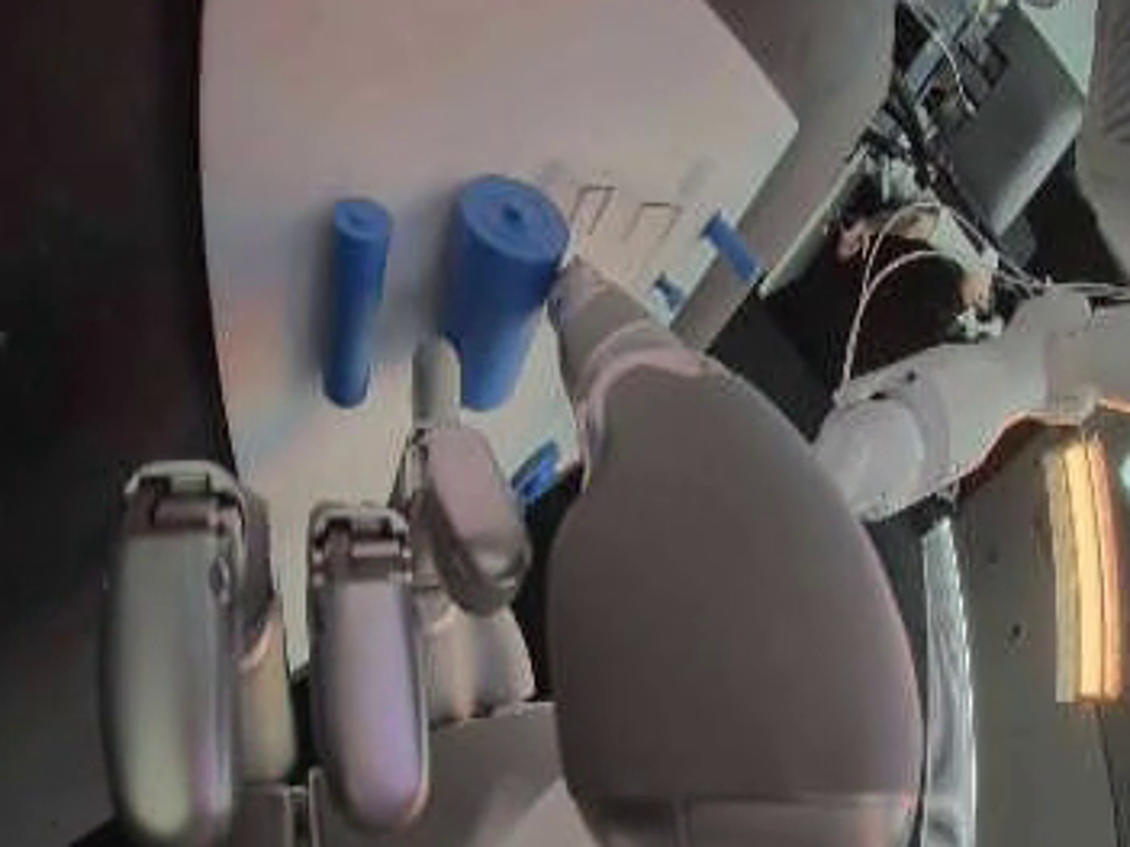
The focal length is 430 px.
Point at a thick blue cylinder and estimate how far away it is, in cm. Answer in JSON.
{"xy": [362, 233], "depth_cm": 8.7}
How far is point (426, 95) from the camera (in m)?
0.088
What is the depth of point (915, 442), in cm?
29.2
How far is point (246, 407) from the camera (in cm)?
11.0
